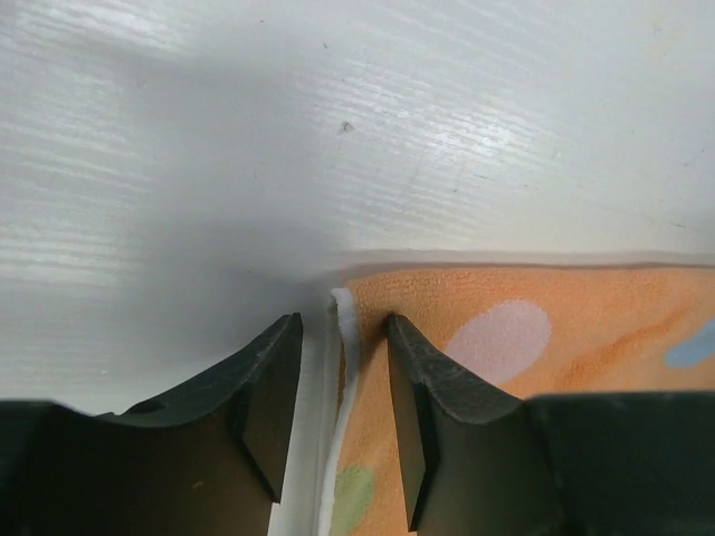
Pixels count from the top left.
From the camera, how far is the spot at [275, 495]? Round it. Tell me briefly.
Answer: The spot at [275, 495] appears at a camera distance of 4in.
how far is it the spot at [677, 206] to the spot at [275, 495]
Round it. Tell me briefly.
Answer: The actual distance between the spot at [677, 206] and the spot at [275, 495] is close to 8in.
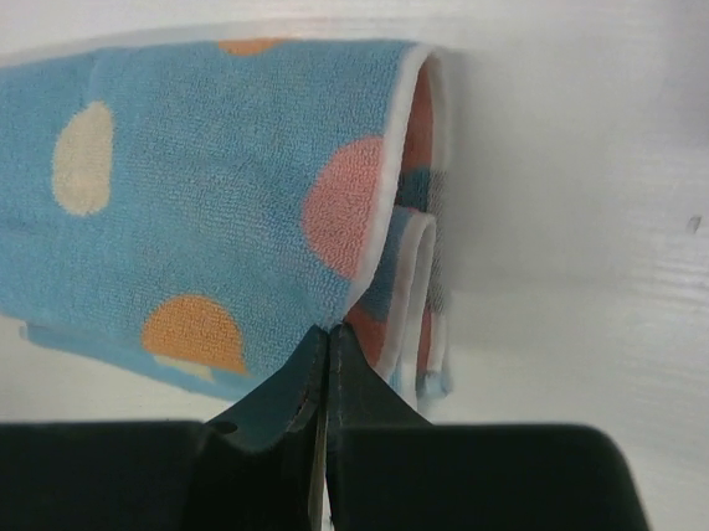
From the camera, how far is the spot at [538, 76]? Round it. Tell me briefly.
Answer: The spot at [538, 76] appears at a camera distance of 6in.
how far is it the spot at [282, 256] to the spot at [175, 480]
Round it. Tell me briefly.
Answer: The actual distance between the spot at [282, 256] and the spot at [175, 480] is close to 5in.
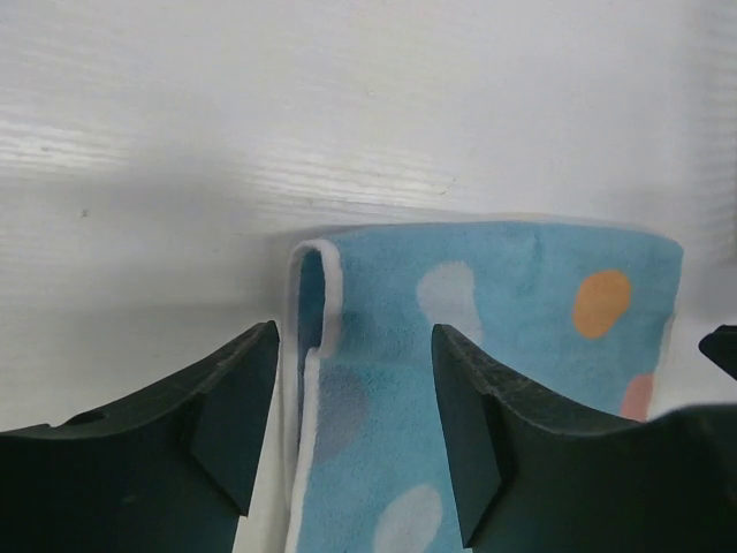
From the camera, how far is the spot at [442, 486]? Round it. Tell me briefly.
Answer: The spot at [442, 486] appears at a camera distance of 9in.
how far is it the spot at [259, 343] to the spot at [709, 353]
Round it. Tell me briefly.
Answer: The actual distance between the spot at [259, 343] and the spot at [709, 353] is close to 10in.
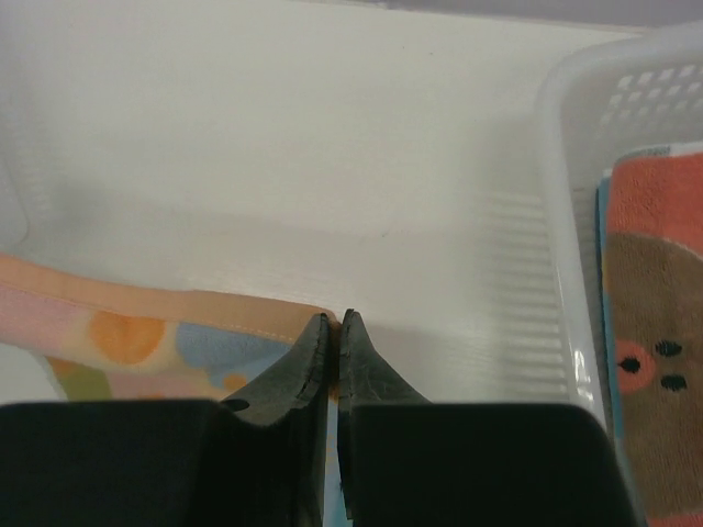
From the camera, how far is the spot at [650, 370]? Round it. Tell me briefly.
Answer: The spot at [650, 370] appears at a camera distance of 9in.
how far is it the spot at [71, 221] to the spot at [305, 287]
Round it. Tell me briefly.
Answer: The actual distance between the spot at [71, 221] and the spot at [305, 287] is close to 9in.
